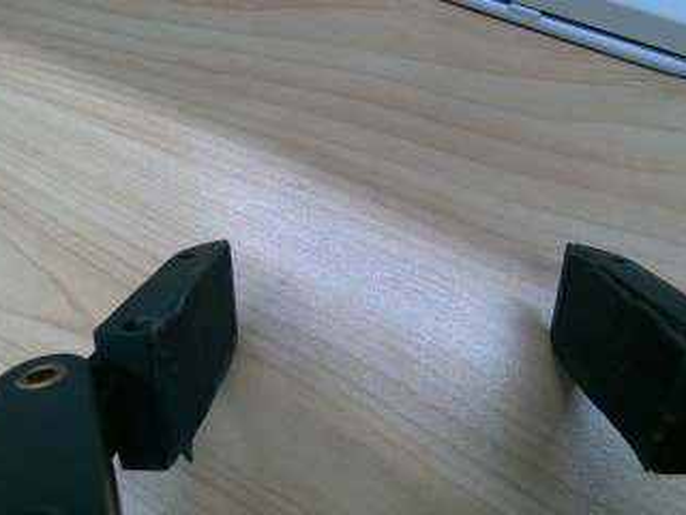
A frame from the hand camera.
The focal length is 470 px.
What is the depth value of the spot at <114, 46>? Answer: 15.2 cm
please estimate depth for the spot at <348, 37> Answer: 15.1 cm
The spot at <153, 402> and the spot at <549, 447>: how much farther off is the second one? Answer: 2.9 cm
